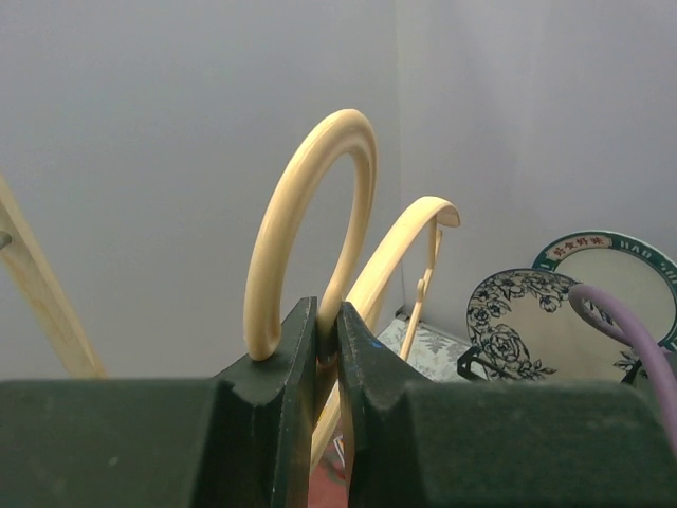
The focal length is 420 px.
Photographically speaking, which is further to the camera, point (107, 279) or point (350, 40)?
point (350, 40)

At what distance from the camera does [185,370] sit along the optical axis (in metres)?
0.59

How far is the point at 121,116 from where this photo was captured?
0.44m

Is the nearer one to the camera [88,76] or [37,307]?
[37,307]

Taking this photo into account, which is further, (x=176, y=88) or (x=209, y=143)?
(x=209, y=143)

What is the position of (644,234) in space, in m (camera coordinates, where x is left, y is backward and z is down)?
(-0.478, -0.622, -0.036)

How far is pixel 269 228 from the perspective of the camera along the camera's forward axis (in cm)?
8.3

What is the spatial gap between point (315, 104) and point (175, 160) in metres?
0.24

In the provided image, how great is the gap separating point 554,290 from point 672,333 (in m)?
0.19

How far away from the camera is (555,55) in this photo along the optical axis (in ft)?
1.91

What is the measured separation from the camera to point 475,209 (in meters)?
0.80

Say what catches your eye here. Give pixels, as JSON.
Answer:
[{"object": "cream hanger", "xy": [291, 201]}]

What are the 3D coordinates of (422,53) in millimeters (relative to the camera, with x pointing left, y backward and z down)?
(-160, -711, -353)

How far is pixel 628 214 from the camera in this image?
0.62 metres

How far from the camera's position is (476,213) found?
0.80 meters

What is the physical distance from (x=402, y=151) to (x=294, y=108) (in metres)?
0.31

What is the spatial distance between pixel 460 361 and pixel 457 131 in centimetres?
41.4

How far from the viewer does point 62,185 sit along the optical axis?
16.47 inches
